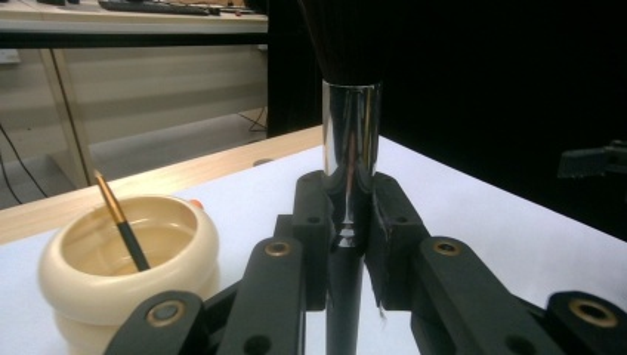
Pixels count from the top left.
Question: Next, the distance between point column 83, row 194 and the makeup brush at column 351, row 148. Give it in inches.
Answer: About 18.2 inches.

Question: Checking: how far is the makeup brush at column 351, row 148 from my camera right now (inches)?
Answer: About 2.8 inches.

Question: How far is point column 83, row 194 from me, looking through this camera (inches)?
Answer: About 16.4 inches.

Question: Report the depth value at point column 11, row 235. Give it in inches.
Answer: About 13.4 inches.

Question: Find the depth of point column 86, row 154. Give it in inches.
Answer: About 52.3 inches.

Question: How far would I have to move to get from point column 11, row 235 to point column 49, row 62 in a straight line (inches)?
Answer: About 42.7 inches.

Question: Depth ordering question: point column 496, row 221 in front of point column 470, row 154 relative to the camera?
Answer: Yes.

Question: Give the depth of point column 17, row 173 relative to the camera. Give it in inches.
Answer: About 46.5 inches.

